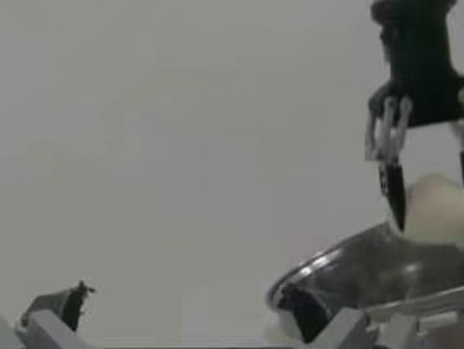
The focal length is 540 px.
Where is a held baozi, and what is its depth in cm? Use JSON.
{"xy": [440, 211], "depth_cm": 42.0}
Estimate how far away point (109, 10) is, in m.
0.68
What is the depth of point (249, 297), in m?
0.69
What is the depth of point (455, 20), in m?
0.73
